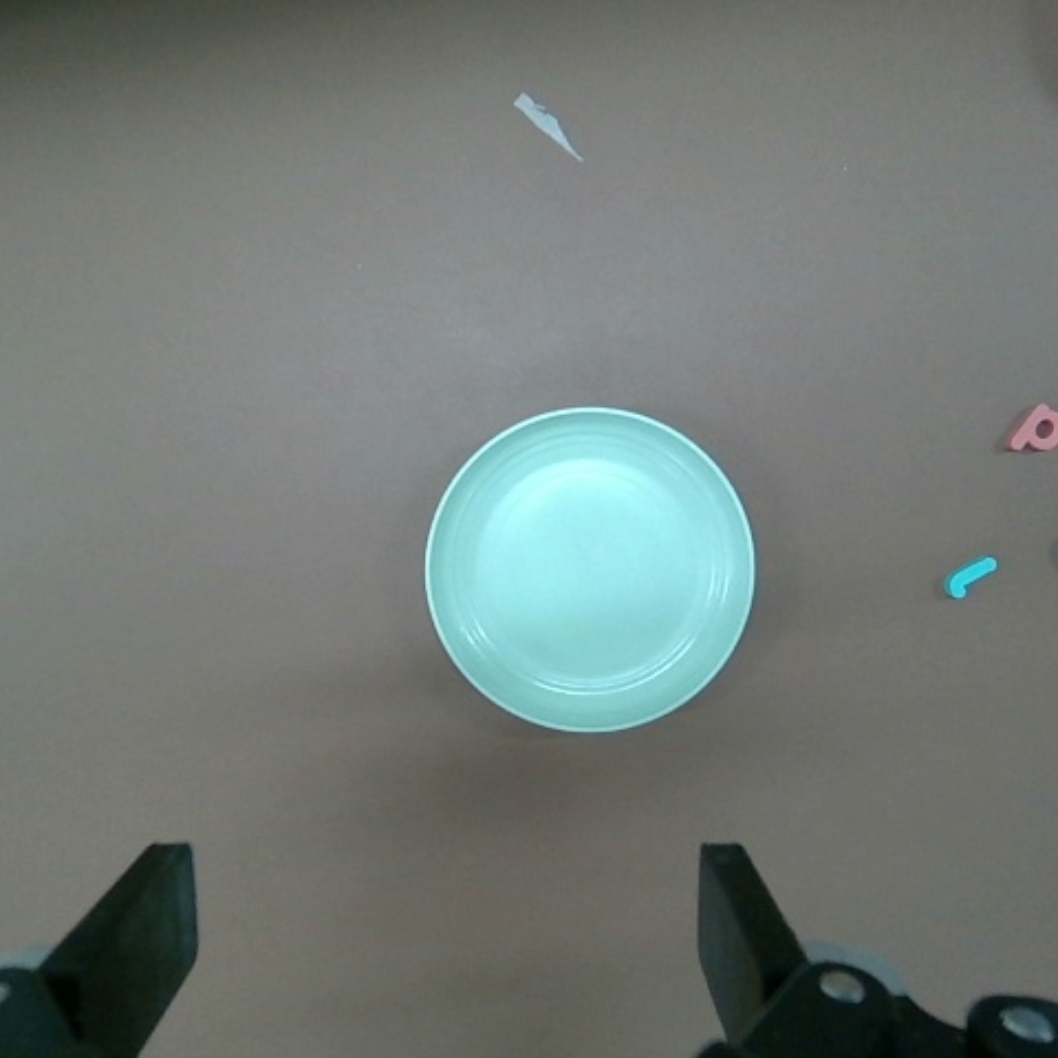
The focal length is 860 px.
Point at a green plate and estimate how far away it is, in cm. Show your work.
Pixel: (591, 552)
Endpoints: (426, 569), (752, 569)
Size in pixels = 752 − 426 = 326 px
Actual size ≈ 19.5 cm
Distance = focal length × actual size ÷ size in pixels = 860 × 19.5 ÷ 326 = 51.4 cm
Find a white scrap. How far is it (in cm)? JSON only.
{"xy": [543, 120], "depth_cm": 51.6}
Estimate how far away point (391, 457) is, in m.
0.538
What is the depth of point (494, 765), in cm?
55.3
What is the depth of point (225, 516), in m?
0.545
